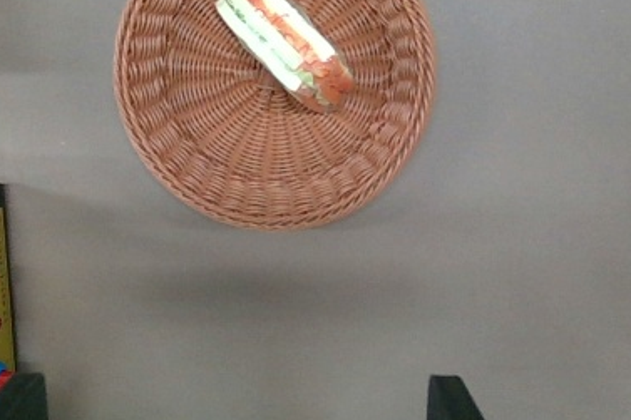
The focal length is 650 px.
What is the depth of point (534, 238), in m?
0.667
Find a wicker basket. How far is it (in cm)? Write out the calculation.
Position in the image: (261, 161)
Edges: (116, 66), (432, 66)
Size in the image = 432 - 116 = 316 px
Real size ≈ 28.8 cm
Depth = focal length × real size / size in the image = 650 × 28.8 / 316 = 59.2 cm
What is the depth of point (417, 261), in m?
0.678
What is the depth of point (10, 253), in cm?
69.5
